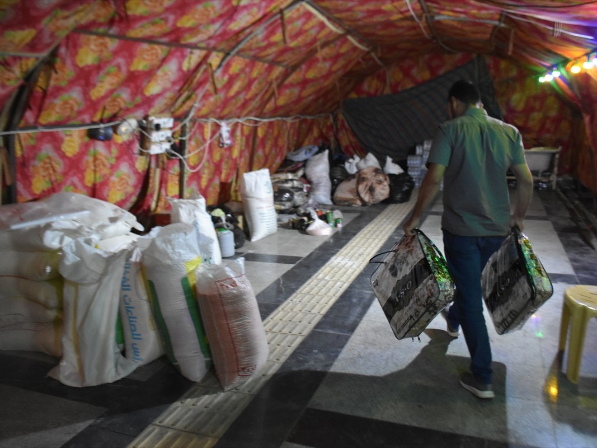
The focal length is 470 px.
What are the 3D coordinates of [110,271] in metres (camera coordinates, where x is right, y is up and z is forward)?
(-0.92, -0.24, 2.33)

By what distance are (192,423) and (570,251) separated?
12.2 ft

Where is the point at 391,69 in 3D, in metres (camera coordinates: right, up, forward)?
(1.79, 2.97, 8.92)

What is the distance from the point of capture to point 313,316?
120 inches

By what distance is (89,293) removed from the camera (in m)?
2.31

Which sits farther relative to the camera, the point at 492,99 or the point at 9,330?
the point at 492,99

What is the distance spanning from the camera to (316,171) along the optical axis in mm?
7026

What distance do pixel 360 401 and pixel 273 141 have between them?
544 cm

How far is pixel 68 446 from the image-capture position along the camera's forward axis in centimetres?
191

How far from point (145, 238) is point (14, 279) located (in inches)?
28.6

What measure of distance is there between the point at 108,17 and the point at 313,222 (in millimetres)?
2911

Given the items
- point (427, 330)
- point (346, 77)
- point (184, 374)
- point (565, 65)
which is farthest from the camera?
point (346, 77)

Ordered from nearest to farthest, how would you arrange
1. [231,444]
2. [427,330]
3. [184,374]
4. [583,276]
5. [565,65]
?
[231,444], [184,374], [427,330], [583,276], [565,65]

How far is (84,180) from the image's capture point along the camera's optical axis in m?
3.81

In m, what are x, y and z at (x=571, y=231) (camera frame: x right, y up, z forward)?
(2.92, -0.07, 4.92)

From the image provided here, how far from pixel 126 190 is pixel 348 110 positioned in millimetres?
5722

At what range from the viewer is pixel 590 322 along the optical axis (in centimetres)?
281

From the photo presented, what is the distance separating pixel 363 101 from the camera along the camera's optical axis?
29.3 ft

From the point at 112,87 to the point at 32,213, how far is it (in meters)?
1.21

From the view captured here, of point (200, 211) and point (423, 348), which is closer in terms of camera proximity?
point (423, 348)

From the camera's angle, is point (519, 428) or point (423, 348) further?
point (423, 348)

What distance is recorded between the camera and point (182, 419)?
205cm

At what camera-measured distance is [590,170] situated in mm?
6356
